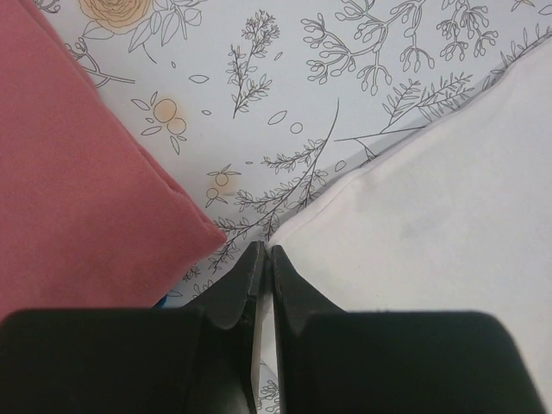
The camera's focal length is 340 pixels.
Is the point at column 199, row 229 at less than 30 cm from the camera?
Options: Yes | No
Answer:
Yes
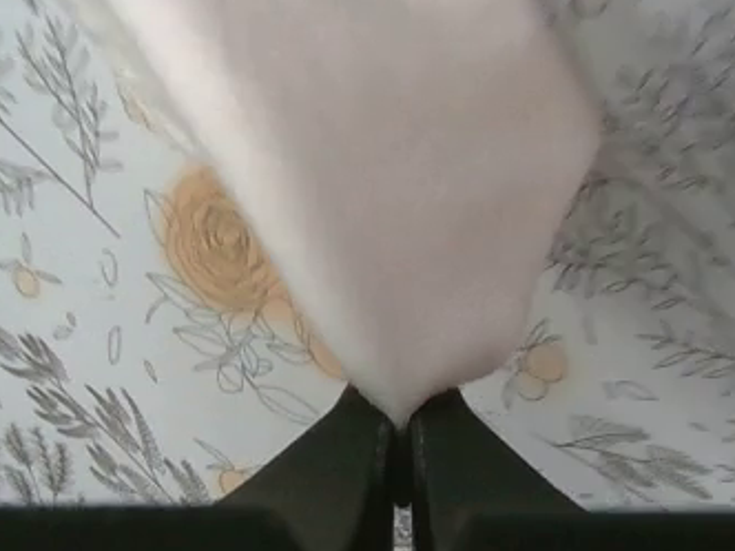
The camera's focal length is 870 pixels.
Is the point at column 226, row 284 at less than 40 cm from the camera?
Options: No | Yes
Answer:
Yes
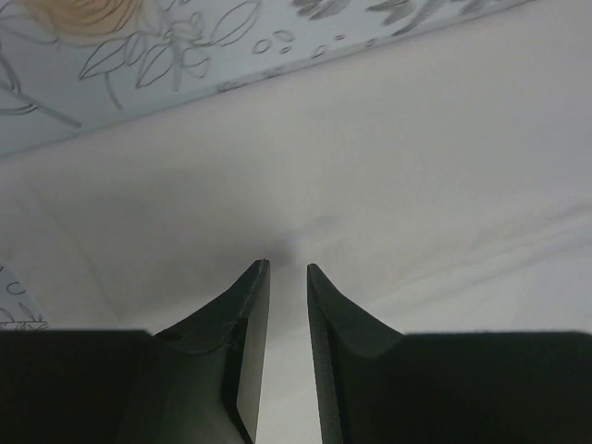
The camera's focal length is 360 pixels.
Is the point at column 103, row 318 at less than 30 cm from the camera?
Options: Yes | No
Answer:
Yes
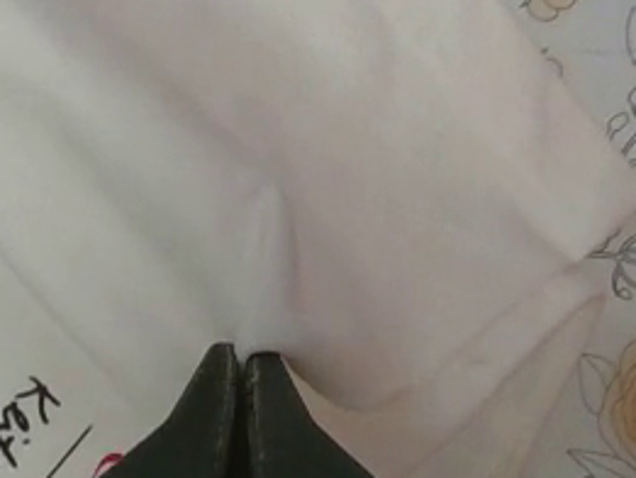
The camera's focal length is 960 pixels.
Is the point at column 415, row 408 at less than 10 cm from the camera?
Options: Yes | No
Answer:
No
